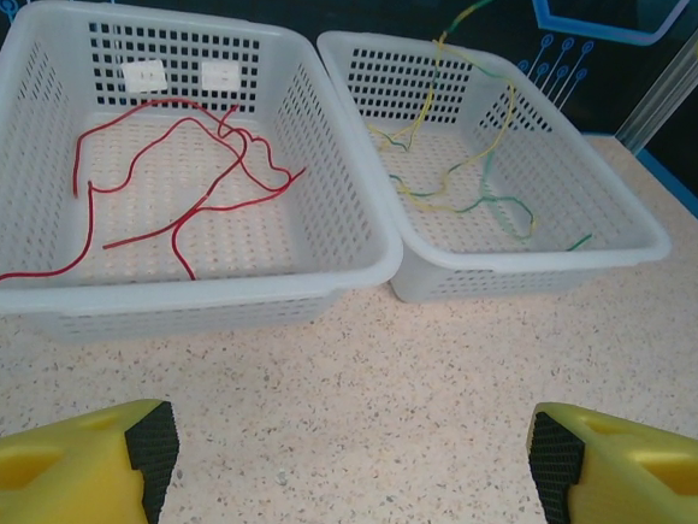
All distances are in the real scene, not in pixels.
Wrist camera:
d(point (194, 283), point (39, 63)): 283 mm
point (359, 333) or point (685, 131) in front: Point (359, 333)
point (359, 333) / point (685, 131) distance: 683 mm
